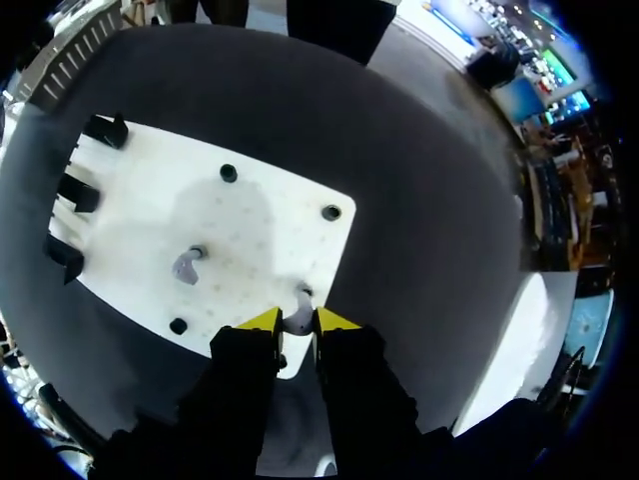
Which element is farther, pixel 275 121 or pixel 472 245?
pixel 472 245

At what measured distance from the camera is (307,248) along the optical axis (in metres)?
0.153

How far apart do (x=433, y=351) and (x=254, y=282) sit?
0.213 metres

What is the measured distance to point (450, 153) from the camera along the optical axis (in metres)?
0.205

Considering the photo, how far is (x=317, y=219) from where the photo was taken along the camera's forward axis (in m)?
0.156

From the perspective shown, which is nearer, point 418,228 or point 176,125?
point 176,125

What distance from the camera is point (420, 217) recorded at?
0.609ft

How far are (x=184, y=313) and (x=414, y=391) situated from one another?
0.261 meters

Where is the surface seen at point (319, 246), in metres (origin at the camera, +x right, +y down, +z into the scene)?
(0.009, 0.009, 0.155)

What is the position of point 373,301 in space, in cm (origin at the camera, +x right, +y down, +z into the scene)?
(5.7, 5.8, 17.0)

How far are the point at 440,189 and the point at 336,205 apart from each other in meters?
0.131

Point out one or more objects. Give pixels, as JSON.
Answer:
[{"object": "earbud", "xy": [298, 312]}]

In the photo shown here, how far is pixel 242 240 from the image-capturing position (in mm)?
143

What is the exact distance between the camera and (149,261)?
0.416ft

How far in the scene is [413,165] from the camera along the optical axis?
18.8 centimetres

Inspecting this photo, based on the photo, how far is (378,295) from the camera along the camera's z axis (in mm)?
171

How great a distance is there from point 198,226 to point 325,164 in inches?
4.35

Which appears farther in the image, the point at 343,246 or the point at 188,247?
the point at 343,246
